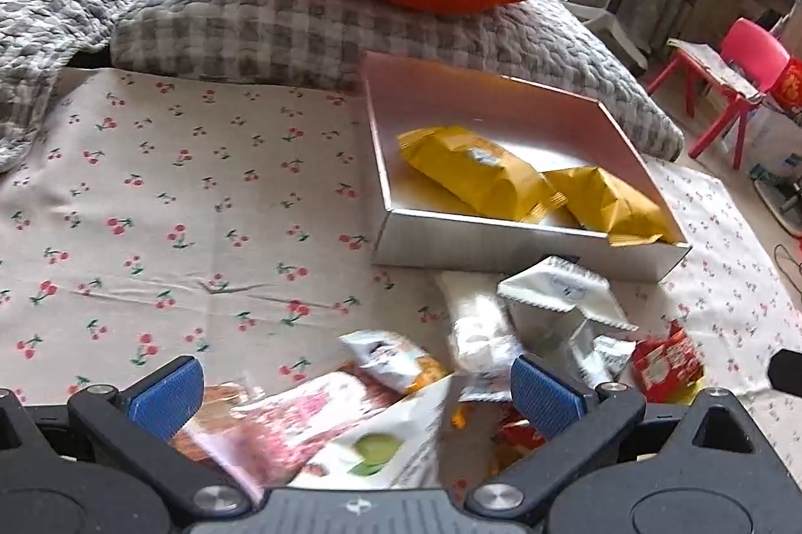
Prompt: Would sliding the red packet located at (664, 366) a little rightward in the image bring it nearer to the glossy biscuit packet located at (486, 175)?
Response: no

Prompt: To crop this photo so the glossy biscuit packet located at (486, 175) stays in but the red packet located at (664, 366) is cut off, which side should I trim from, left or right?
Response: right

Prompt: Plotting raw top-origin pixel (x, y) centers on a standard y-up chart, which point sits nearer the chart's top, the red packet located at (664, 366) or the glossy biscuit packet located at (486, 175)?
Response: the red packet

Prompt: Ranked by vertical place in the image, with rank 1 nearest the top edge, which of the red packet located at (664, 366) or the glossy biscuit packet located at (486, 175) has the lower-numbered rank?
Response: the glossy biscuit packet

